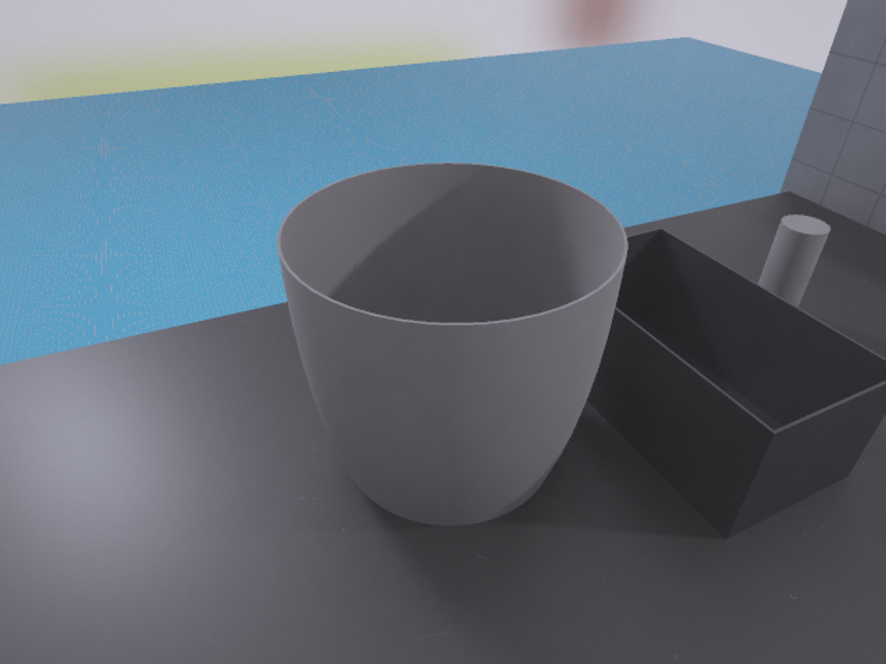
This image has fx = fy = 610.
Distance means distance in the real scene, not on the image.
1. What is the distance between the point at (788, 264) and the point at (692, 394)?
Approx. 0.22 meters.
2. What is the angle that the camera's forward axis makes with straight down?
Approx. 54°.
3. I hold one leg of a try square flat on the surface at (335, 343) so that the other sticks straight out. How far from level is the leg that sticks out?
Approx. 1°.
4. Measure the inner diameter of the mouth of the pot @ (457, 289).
Approx. 0.18 meters.
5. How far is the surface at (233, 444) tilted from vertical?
Approx. 90°.
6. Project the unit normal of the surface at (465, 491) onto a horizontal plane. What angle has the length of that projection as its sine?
Approx. 79°.
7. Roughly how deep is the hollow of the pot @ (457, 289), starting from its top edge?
Approx. 0.16 meters.
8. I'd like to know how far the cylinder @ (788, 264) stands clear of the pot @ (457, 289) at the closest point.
Approx. 0.21 meters.
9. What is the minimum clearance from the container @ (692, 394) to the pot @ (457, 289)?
Approx. 0.02 meters.
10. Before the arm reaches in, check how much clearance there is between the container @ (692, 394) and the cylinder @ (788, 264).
Approx. 0.09 meters.
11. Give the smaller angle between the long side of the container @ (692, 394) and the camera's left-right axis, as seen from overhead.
Approx. 64°.
